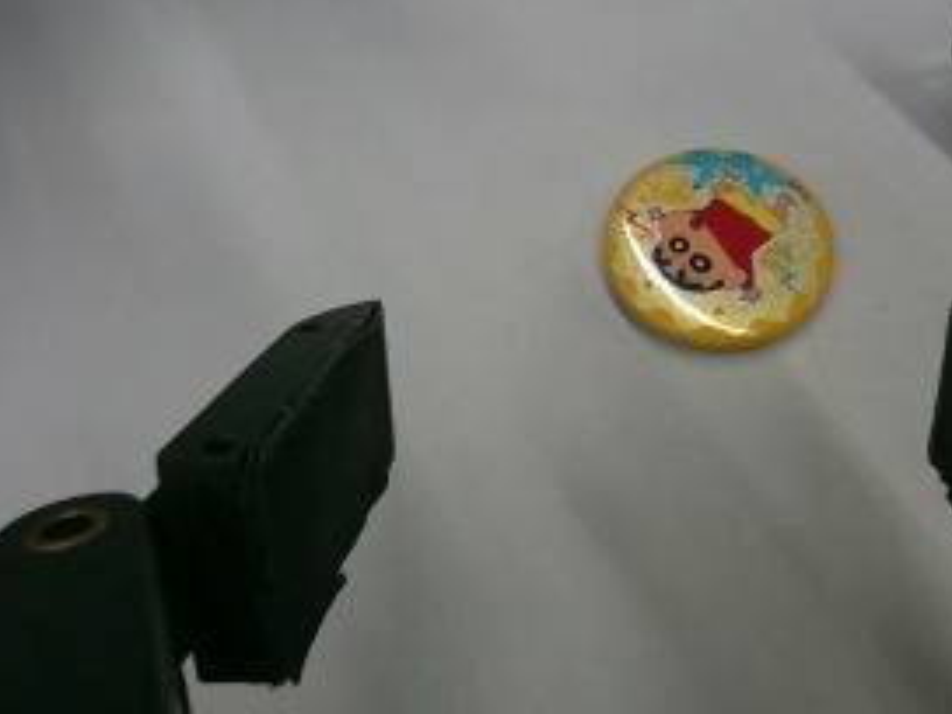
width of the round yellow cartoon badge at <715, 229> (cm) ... 4.2
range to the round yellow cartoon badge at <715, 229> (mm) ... 146
